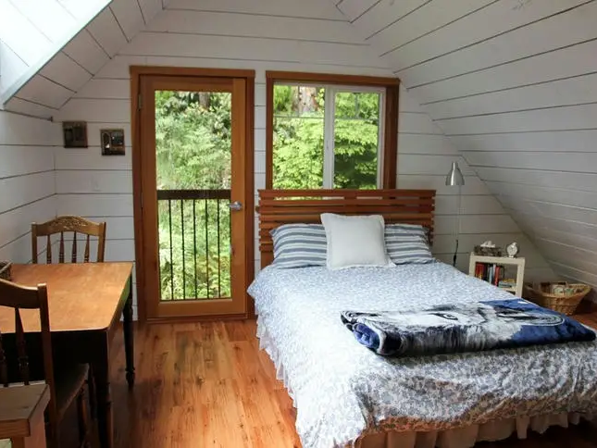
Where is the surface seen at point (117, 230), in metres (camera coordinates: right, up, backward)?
(-1.28, -0.04, -3.80)

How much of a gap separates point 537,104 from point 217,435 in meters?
2.41

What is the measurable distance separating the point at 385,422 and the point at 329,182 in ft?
7.74

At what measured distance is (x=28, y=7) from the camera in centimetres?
254

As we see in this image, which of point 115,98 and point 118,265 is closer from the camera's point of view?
point 118,265

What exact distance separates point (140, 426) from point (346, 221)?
1.87 meters

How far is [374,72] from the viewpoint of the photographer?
3.99 meters

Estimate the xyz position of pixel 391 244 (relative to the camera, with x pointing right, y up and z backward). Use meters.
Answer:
(0.65, -0.15, -3.79)

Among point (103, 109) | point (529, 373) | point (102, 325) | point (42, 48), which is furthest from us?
point (103, 109)

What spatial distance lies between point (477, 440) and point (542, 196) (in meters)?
2.04

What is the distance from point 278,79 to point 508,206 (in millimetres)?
2105

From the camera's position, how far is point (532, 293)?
433cm

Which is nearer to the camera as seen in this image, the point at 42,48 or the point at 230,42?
the point at 42,48

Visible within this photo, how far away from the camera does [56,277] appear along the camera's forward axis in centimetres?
247

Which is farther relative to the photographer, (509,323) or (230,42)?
(230,42)

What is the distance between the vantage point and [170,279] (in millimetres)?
3979

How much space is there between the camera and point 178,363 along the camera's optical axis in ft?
10.6

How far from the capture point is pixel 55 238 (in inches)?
142

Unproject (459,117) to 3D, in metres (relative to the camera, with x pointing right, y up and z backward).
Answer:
(1.14, 0.76, -3.78)

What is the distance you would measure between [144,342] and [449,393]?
218cm

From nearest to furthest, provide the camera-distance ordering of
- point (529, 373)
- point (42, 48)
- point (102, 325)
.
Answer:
point (102, 325), point (529, 373), point (42, 48)

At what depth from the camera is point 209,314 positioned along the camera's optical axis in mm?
4026

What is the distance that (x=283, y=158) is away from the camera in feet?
13.2
